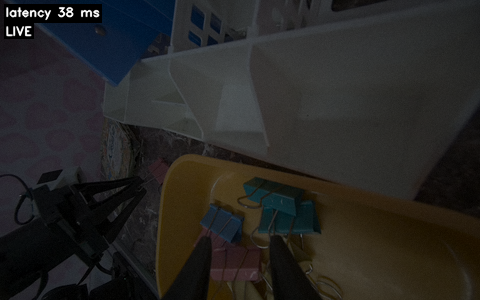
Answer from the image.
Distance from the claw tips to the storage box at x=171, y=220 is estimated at 12.0 centimetres.
